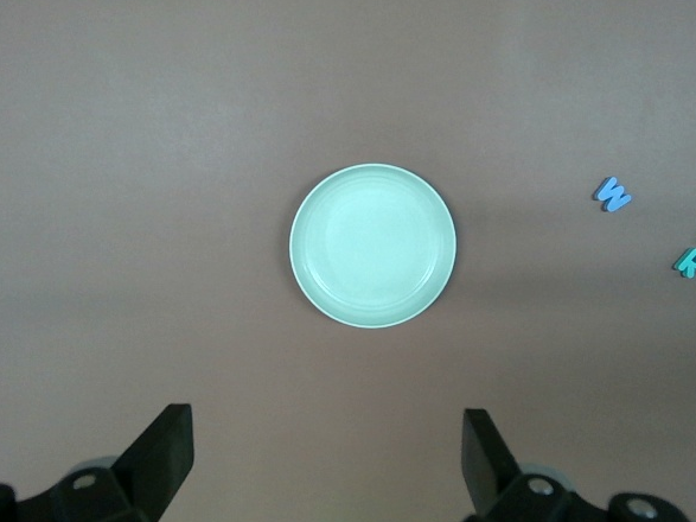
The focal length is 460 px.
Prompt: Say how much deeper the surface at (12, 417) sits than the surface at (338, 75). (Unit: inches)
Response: The surface at (12, 417) sits 3.2 in further back.

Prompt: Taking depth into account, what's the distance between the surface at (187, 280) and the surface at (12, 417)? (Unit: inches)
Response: I'd say 12.1 in.

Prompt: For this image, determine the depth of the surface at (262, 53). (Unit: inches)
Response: Close to 20.9 in.

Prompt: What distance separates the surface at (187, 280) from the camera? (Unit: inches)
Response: Close to 22.9 in.

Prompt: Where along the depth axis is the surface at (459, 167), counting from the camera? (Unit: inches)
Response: 21.9 in from the camera.

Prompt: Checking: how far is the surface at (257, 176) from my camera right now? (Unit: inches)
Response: Around 22.0 in.

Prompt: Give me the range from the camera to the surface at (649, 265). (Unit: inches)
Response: I'd say 23.0 in.

